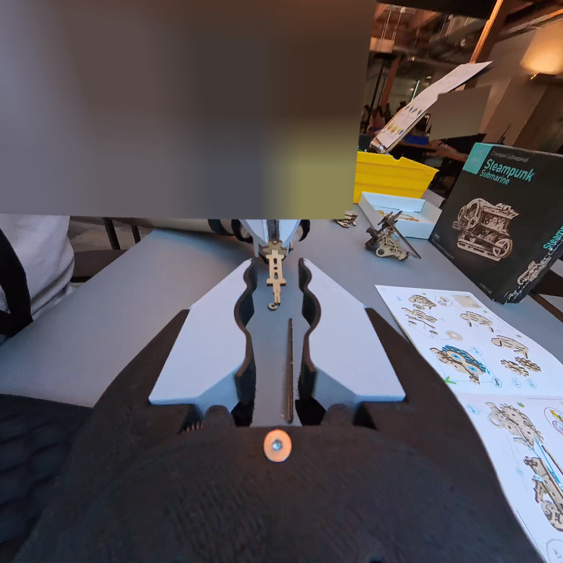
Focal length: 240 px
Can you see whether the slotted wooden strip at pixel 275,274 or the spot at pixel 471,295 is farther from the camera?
Probably the spot at pixel 471,295.
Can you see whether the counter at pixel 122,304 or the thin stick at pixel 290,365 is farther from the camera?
The counter is further.
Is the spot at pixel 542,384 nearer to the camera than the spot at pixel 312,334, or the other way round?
The spot at pixel 312,334 is closer to the camera.
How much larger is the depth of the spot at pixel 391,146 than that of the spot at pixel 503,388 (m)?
My estimate is 0.914 m.
